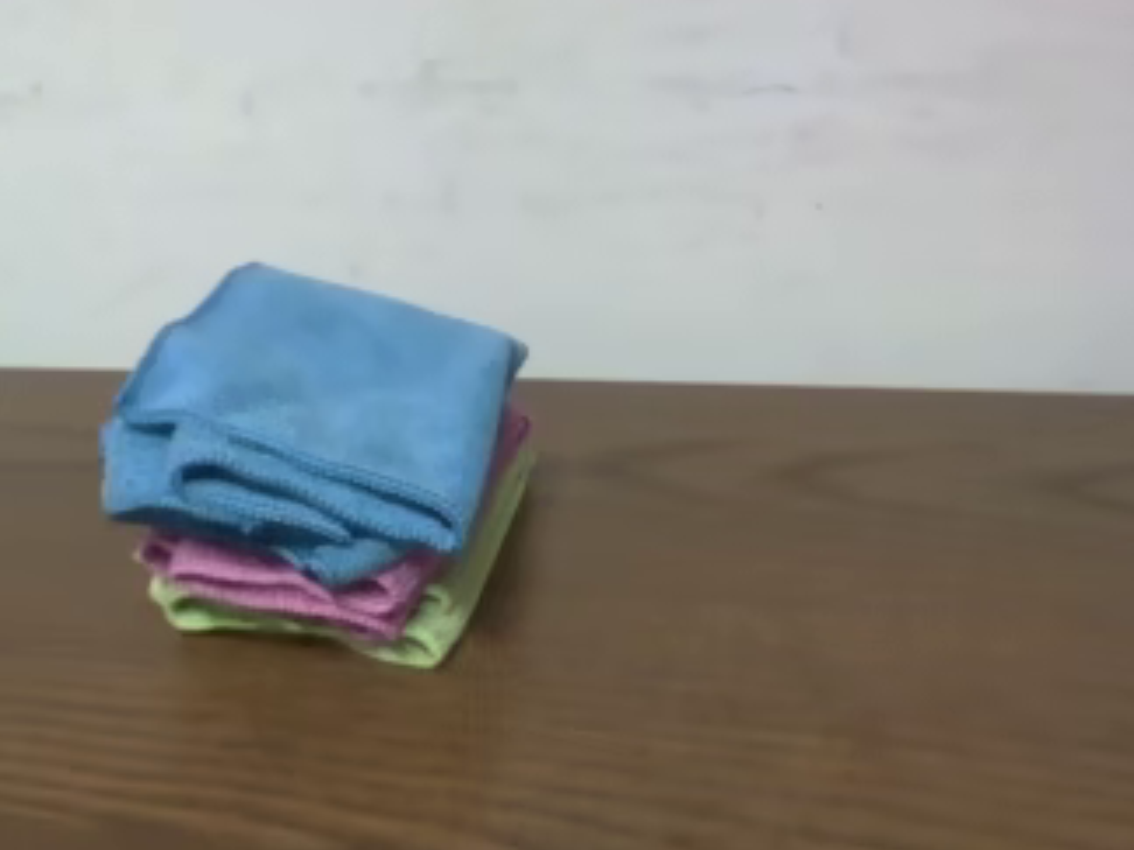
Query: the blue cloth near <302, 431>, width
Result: About 12.6 cm across.
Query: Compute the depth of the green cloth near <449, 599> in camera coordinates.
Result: The green cloth near <449, 599> sits about 41.1 cm away.
